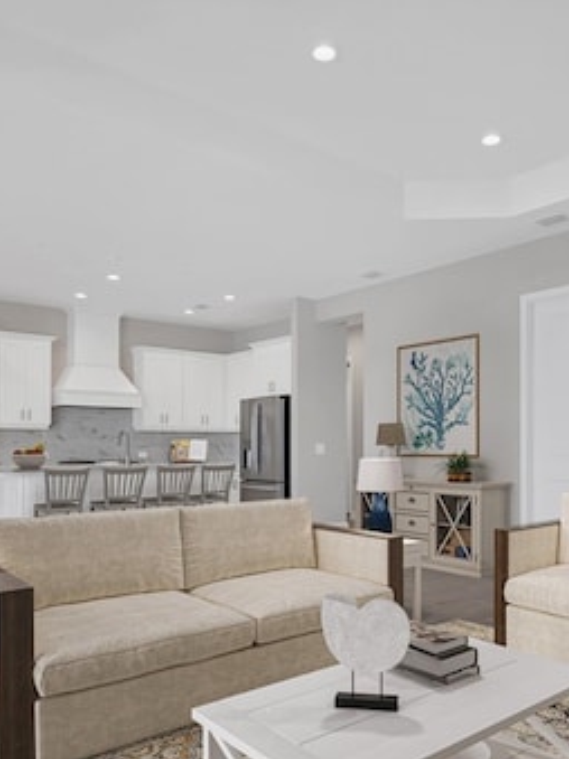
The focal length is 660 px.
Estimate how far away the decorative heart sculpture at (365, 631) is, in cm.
174.3
